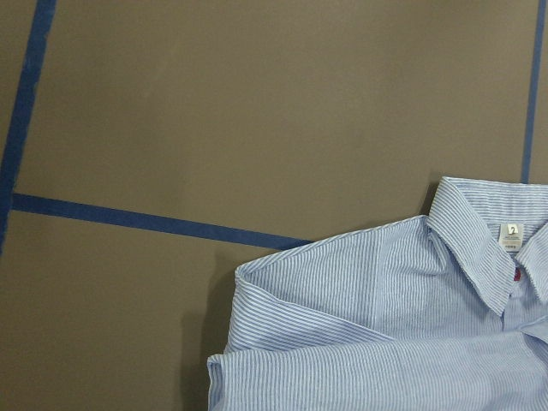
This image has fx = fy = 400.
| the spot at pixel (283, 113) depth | 285 mm. |
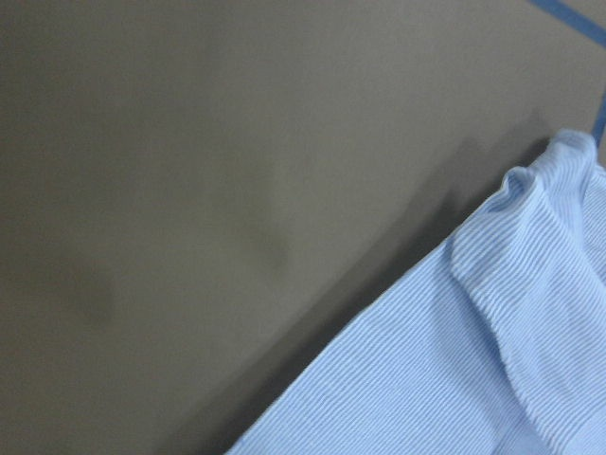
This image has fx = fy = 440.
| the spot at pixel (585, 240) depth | 259 mm. |
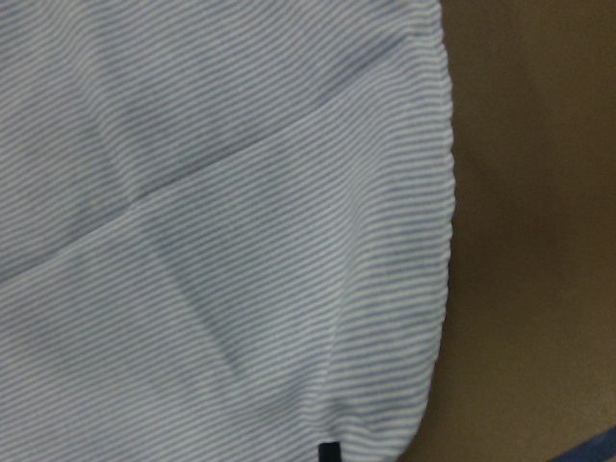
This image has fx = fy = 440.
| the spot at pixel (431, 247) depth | 156 mm. |
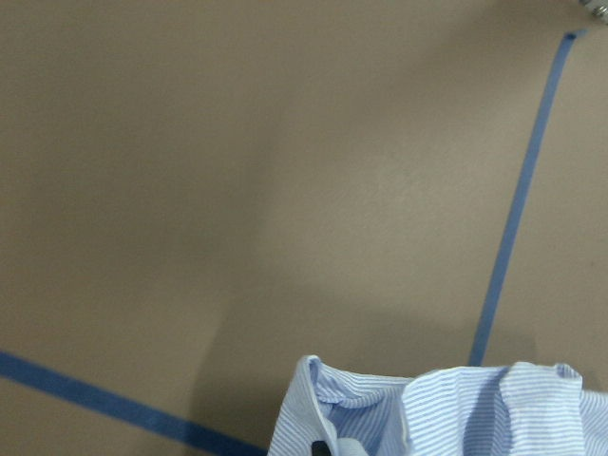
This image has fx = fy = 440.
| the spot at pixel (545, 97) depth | 344 mm. |
